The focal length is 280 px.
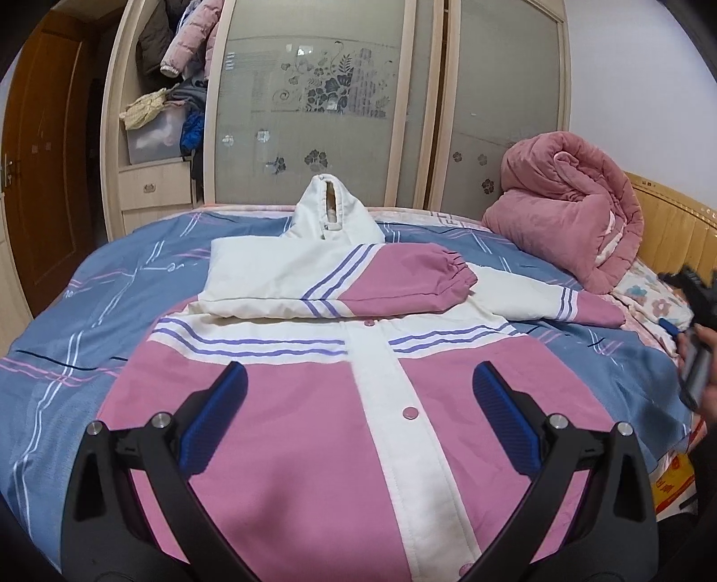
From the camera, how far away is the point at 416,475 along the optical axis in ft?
0.630

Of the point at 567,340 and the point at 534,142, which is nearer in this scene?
the point at 567,340

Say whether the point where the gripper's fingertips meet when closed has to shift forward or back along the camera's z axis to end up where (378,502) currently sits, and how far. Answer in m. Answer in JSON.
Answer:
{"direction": "forward", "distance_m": 0.039}

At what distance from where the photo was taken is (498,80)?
91.2cm

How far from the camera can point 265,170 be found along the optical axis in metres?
0.989

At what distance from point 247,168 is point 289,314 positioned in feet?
2.834

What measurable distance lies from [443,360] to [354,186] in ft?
3.036

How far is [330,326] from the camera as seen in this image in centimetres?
37.0

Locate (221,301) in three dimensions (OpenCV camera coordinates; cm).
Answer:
(-18.5, 2.2, 34.0)

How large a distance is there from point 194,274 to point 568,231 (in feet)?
3.256

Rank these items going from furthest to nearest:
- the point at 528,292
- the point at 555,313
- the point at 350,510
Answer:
the point at 528,292 > the point at 555,313 > the point at 350,510

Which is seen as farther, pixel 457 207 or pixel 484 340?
pixel 457 207

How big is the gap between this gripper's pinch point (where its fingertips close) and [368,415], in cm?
15.0

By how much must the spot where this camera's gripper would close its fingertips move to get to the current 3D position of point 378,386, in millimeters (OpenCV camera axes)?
(23, 74, 154)

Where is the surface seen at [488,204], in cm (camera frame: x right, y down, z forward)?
(65.9, -40.8, 123.3)

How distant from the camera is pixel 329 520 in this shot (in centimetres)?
15.0

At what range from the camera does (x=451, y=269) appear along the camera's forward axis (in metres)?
0.460

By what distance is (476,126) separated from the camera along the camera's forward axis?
1.027 meters

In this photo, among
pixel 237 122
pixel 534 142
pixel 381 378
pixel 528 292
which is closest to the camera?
pixel 381 378

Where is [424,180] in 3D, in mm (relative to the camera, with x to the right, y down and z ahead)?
(296, -473, 1144)

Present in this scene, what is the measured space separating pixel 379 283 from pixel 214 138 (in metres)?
0.942

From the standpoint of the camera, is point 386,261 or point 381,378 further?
point 386,261

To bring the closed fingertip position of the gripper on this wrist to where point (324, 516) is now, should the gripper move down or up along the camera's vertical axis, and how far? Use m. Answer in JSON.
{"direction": "down", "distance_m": 0.140}

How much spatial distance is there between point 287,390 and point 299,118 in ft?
3.316

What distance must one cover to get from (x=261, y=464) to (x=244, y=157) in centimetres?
107.3

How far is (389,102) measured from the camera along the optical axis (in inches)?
36.77

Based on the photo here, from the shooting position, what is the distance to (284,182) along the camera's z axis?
1.033 m
